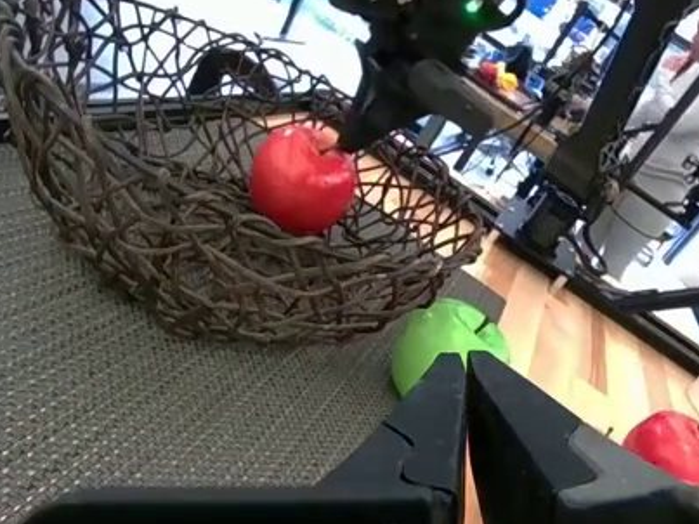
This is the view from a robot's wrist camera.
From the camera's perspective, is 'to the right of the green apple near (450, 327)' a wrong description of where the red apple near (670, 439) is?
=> no
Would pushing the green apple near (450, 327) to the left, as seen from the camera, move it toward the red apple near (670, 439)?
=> no
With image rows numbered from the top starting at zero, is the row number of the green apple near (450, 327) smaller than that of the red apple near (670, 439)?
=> yes
